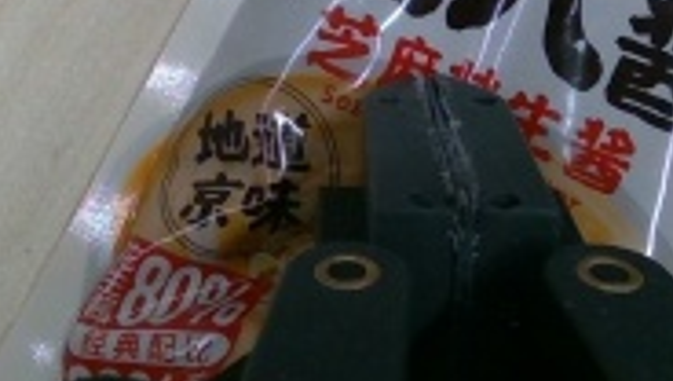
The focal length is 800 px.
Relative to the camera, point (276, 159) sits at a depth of 3.7 inches.
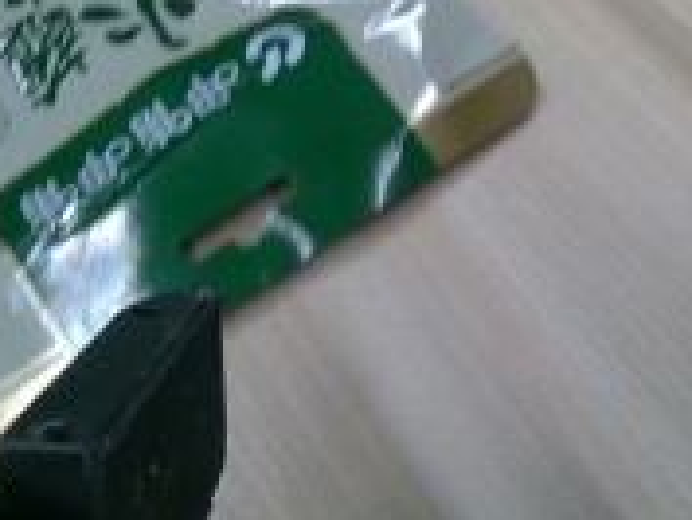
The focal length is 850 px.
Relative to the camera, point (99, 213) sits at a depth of 6.5 inches.
